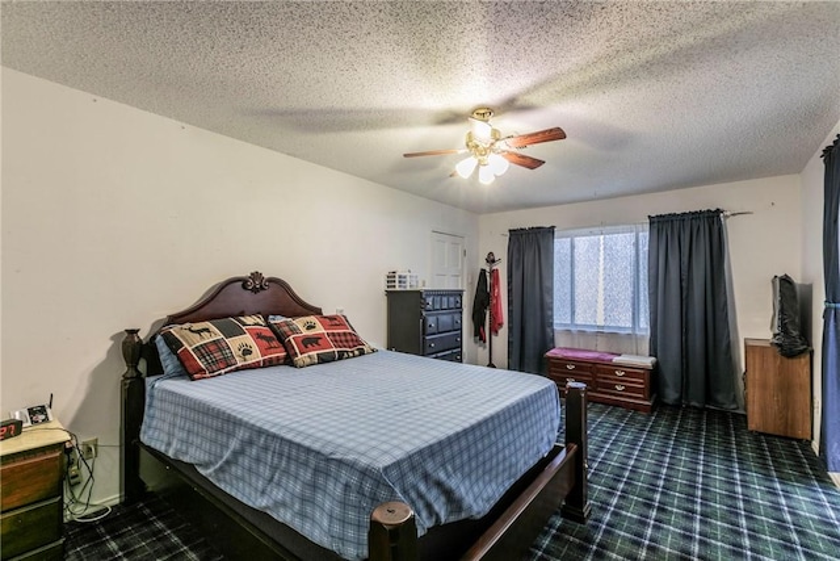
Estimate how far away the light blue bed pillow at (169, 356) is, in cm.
228.7
